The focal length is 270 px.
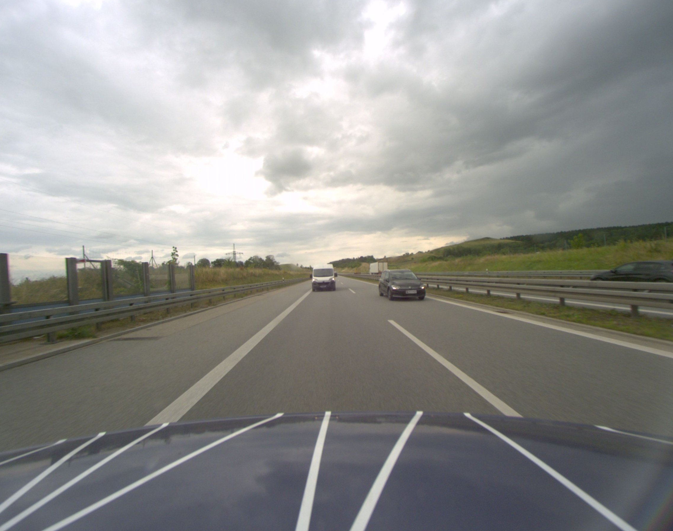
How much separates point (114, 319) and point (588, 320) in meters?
13.5

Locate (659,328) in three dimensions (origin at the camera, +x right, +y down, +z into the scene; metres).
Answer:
(7.23, 1.43, 6.24)

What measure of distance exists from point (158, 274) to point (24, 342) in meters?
13.0

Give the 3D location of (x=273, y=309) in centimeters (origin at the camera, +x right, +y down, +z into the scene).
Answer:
(-310, 212, 1292)

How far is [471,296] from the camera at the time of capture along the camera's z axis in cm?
1429

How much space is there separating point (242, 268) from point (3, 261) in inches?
1066

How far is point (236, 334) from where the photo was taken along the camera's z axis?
7604mm

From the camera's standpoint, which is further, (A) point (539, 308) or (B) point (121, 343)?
(A) point (539, 308)

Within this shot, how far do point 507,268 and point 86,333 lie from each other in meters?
42.5

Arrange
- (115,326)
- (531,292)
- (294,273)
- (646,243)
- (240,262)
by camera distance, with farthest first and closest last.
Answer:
(294,273) > (240,262) > (646,243) > (531,292) > (115,326)

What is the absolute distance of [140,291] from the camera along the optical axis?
497 inches

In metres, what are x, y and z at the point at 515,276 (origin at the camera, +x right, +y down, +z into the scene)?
(20.33, 1.26, 31.53)

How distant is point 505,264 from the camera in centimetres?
3934

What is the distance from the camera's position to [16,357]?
18.0 ft

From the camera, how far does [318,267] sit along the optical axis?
80.9 feet

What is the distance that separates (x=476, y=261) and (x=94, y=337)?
5229 cm

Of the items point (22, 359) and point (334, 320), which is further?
point (334, 320)

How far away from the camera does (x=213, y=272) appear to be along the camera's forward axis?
2439 centimetres

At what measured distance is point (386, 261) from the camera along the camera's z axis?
70451 millimetres

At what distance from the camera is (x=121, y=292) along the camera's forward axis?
481 inches

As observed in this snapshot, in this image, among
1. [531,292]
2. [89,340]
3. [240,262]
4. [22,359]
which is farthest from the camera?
[240,262]

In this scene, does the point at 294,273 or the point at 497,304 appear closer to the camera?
the point at 497,304

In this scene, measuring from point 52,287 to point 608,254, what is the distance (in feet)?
128
